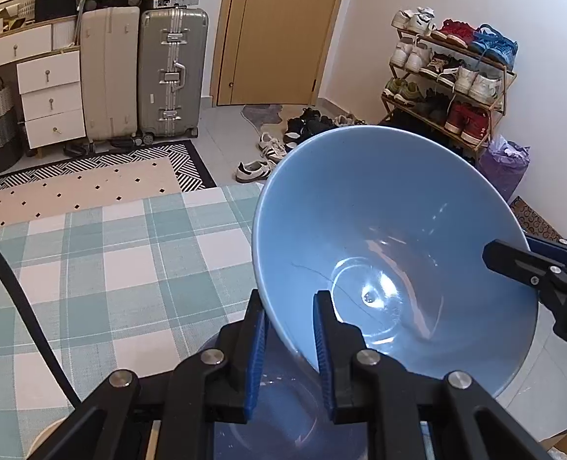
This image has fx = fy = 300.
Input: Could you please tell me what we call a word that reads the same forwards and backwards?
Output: A palindrome
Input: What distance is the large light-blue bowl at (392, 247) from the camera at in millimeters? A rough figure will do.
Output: 198
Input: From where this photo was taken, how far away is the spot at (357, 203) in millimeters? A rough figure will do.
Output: 187
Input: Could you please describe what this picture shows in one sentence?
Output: A light-blue bowl is held up at a tilt above a table with a checked cloth, with black gripper fingers in the foreground and suitcases, drawers and a rack of shoes in the room behind.
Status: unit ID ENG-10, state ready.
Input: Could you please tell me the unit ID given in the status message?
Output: ENG-10
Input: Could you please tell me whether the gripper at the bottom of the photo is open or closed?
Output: The gripper is open, with a gap between its two fingers.
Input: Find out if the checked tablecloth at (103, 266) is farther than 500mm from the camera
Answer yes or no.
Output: no
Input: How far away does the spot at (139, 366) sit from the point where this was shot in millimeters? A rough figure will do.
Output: 310
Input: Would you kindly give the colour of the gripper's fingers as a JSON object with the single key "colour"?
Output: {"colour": "black"}
